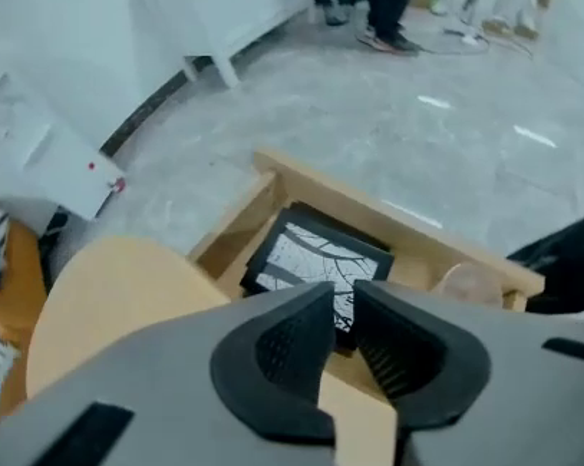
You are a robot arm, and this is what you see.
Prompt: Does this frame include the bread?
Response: No.

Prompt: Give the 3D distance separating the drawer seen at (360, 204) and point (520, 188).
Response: 75.9 centimetres.

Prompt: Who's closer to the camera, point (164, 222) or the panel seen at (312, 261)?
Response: The panel seen at (312, 261).

